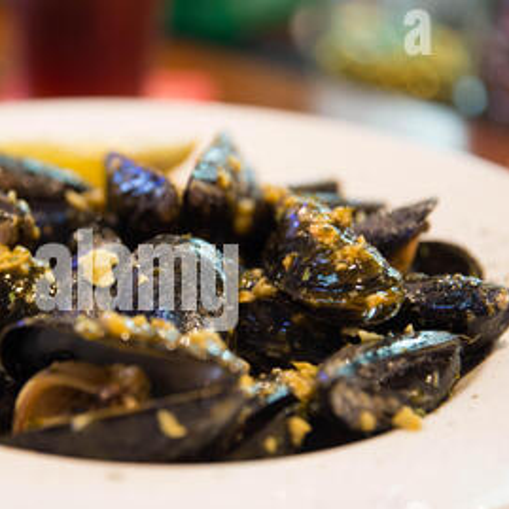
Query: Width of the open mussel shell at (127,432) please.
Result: It's about 3 cm across.
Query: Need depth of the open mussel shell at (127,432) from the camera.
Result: Around 32 cm.
